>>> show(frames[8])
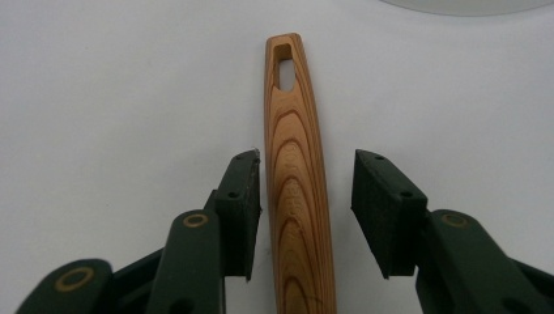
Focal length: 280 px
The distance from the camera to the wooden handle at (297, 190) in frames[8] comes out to 9.1 cm.
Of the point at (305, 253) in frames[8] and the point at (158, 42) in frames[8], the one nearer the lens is the point at (305, 253) in frames[8].
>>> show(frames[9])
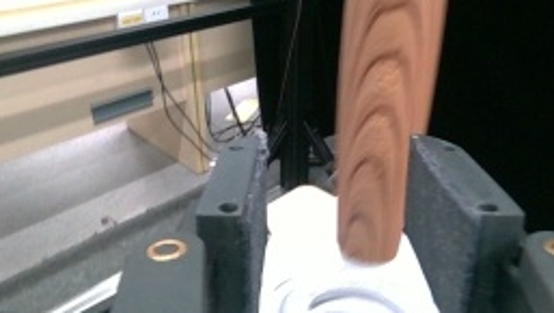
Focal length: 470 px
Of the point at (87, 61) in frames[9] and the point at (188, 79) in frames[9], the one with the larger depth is the point at (188, 79) in frames[9].
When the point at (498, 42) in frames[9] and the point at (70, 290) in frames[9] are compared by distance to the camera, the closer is the point at (498, 42) in frames[9].
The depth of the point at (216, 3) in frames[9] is 159.3 cm.
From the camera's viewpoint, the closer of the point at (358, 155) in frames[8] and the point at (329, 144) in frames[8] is the point at (358, 155) in frames[8].
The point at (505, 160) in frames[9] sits 123.1 cm from the camera.
